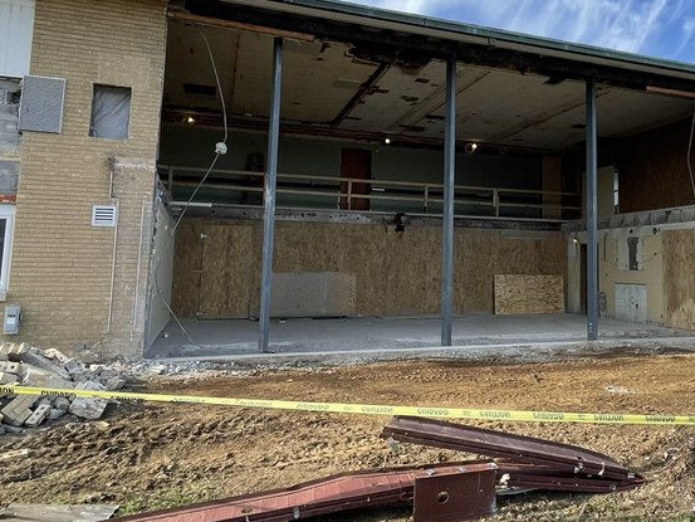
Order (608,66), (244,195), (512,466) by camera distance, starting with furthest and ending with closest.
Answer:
(244,195) → (608,66) → (512,466)

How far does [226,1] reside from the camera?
12.0m

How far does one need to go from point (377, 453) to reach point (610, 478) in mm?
2076

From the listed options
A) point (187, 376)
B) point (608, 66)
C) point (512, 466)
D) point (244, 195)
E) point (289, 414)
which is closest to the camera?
point (512, 466)

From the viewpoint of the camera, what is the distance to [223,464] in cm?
620

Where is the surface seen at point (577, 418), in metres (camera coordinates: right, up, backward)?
(1.82, -1.22, -4.90)

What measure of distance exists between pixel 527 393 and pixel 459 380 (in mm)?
1466

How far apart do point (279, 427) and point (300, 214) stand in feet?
42.7

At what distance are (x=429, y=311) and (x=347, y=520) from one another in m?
16.7

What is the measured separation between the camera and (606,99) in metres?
16.6

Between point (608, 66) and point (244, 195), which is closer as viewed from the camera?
point (608, 66)

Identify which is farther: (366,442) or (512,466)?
(366,442)

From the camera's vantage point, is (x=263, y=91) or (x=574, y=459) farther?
(x=263, y=91)

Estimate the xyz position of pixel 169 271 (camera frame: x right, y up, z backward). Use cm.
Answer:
(-422, -15, -1722)

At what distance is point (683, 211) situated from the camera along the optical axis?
626 inches

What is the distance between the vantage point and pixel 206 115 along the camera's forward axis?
70.3 feet

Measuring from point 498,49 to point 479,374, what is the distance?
23.7 feet

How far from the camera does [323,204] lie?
23647mm

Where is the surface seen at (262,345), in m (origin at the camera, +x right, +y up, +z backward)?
(-1.47, -1.53, -12.87)

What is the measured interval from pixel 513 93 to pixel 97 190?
1050 centimetres

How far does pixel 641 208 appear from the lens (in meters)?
20.0

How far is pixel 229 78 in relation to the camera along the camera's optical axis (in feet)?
58.7

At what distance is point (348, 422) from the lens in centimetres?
742
